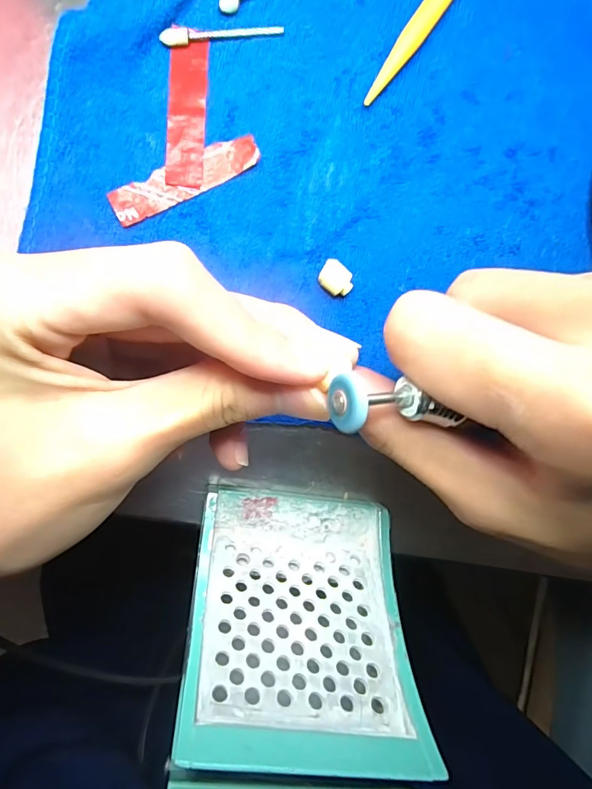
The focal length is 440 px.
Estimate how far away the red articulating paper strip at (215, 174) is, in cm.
16.9
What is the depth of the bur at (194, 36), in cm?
16.7
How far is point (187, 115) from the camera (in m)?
0.17
